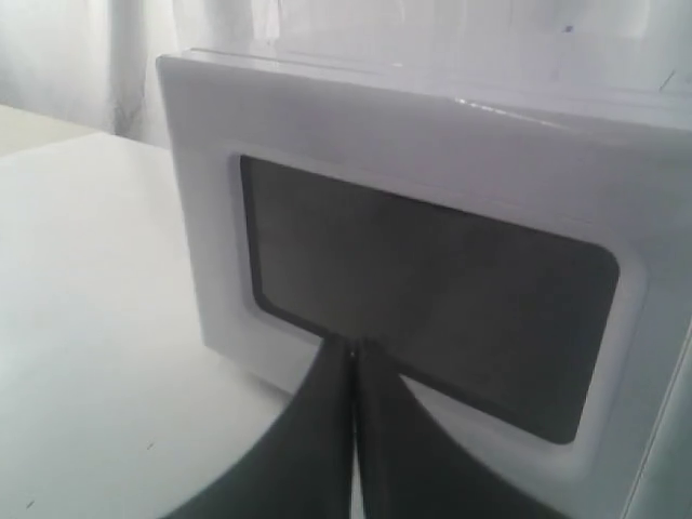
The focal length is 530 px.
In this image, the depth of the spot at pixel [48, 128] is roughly 98.4 centimeters.
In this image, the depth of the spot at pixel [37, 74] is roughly 109.9 centimeters.
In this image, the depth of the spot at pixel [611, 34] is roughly 56.1 centimeters.
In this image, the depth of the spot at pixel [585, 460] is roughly 23.2 centimeters.
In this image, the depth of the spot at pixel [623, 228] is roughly 18.2 centimeters.
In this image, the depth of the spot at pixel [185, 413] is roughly 38.5 centimeters.
